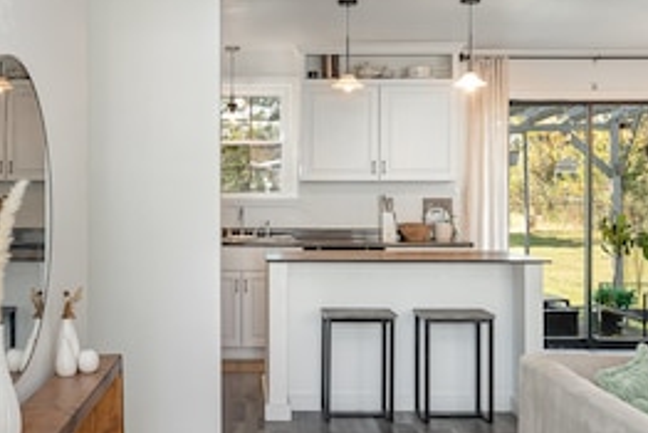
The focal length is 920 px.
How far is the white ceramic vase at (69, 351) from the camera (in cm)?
255.9
